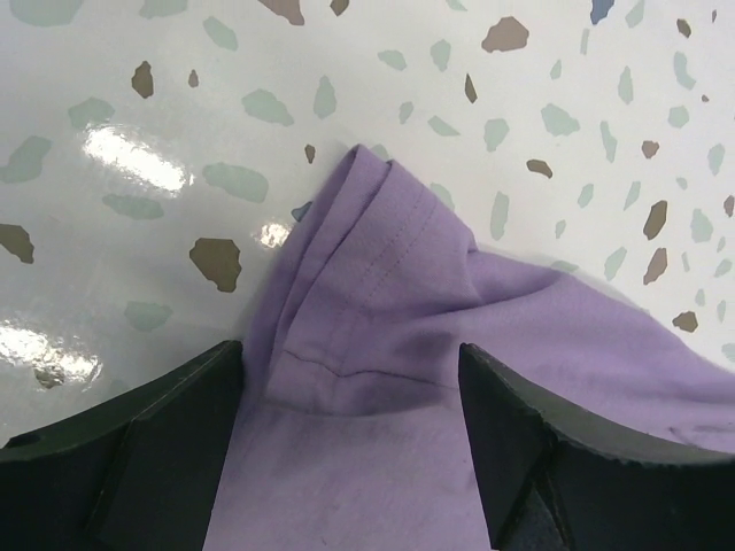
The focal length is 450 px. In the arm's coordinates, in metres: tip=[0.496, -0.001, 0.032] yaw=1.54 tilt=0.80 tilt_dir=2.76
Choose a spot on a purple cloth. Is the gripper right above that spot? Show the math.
Purple cloth: at (348, 456)
Where the gripper would land: (338, 343)
Gap right in the image ≈ 0.005 m
Gap up in the image ≈ -0.045 m
Image right, in the arm's axes = (cos(yaw), sin(yaw)) = (cos(1.54), sin(1.54)) = (0.031, 1.000)
Image up, in the arm's axes = (-sin(yaw), cos(yaw)) = (-1.000, 0.031)
Move = gap right · image right + gap up · image up = 0.005 · (0.031, 1.000) + (-0.045) · (-1.000, 0.031) = (0.045, 0.004) m
Target = tip + move = (0.496, -0.001) + (0.045, 0.004) = (0.541, 0.003) m
Distance to move = √(0.045² + 0.004²) = 0.045 m
Lined up (within 0.02 m)? 0.045 ≥ 0.02, so no
